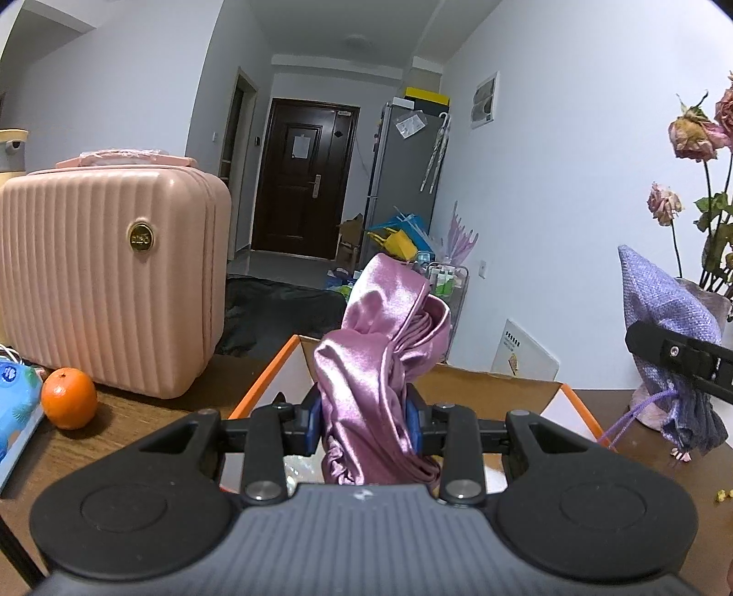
Input: Estimate how far from the lens the spot at (77, 377) is. No need to be exact.
Output: roughly 23 cm
Input: From where this photo was taken, how far away is the spot at (514, 382)? No need to be exact.
Output: roughly 36 cm
Input: the depth at the spot at (434, 550)? No need to be exact.
Output: roughly 4 cm
Input: What depth would a depth sensor at the camera report for the spot at (425, 225)? No need to be exact.
Output: roughly 283 cm
Input: At what distance from the camera does the spot at (190, 254) appear? No need to be exact.
Output: roughly 27 cm
Input: For this image, determine the depth of the spot at (495, 339). No need to be exact.
Output: roughly 149 cm
